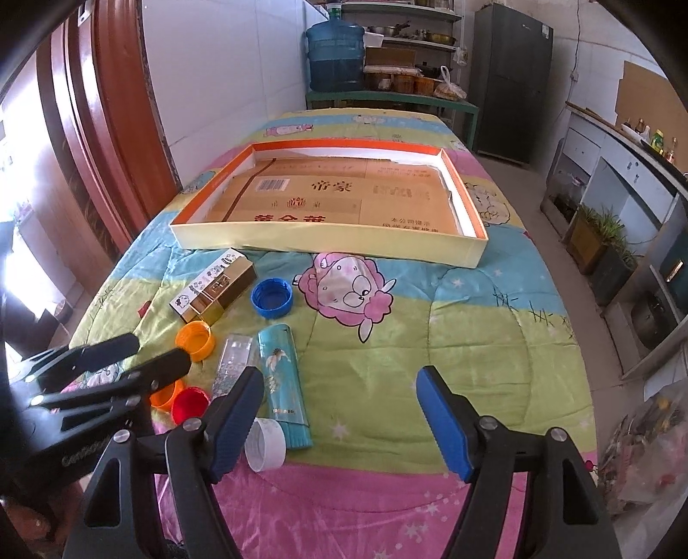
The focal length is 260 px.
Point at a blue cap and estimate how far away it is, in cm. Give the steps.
Pixel: (272, 298)
Opposite edges: (250, 300), (293, 296)
Size in pixels = √((293 - 250)² + (300 - 296)²) = 43 px
True size ≈ 3.2 cm
Depth = focal length · true size / size in pixels = 260 · 3.2 / 43 = 19.3 cm
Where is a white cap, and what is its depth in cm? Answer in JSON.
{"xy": [265, 445], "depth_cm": 11.3}
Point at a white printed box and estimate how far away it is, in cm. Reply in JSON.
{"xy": [202, 284], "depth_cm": 19.9}
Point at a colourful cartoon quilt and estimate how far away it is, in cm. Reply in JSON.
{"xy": [430, 336], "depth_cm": 17.6}
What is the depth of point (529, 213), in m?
1.232
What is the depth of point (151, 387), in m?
0.106
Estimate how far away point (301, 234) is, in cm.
21.3
